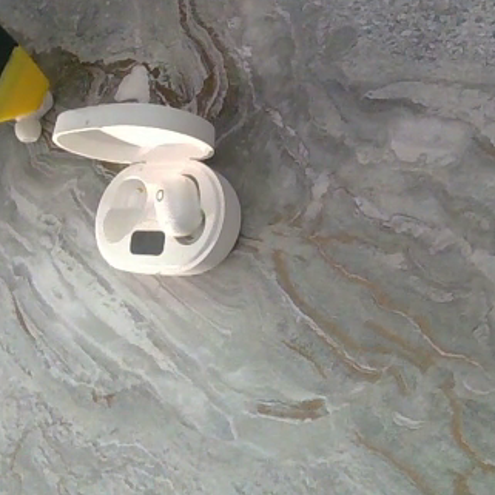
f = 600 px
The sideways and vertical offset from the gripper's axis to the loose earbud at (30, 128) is 0.108 m left and 0.032 m down.
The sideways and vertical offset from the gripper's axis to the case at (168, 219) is 0.029 m left and 0.028 m down.
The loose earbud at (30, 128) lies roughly 0.231 m from the fingertips.
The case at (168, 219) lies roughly 0.113 m from the fingertips.
